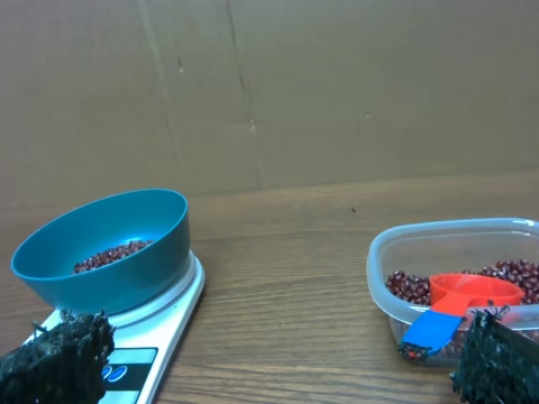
Q1. Horizontal alignment with the red scoop requires moving which way, left or right? Tell me briefly.
A1. Should be right.

Q2. From the wrist camera, does the white scale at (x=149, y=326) show up left or right of the gripper? Tell me briefly.
A2. Left, as far as I can tell.

Q3. In which lateral direction, left or right, does the blue bowl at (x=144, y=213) sit relative to the gripper? Tell me briefly.
A3. Left, that's it.

Q4. What is the depth gap between the gripper fingertips and the white scale, along the approach direction only? Tell me briefly.
A4. 18.9 centimeters more.

Q5. What forward distance along the gripper's axis separates the fingertips from the blue bowl? Tell me briefly.
A5. 32.1 centimeters forward.

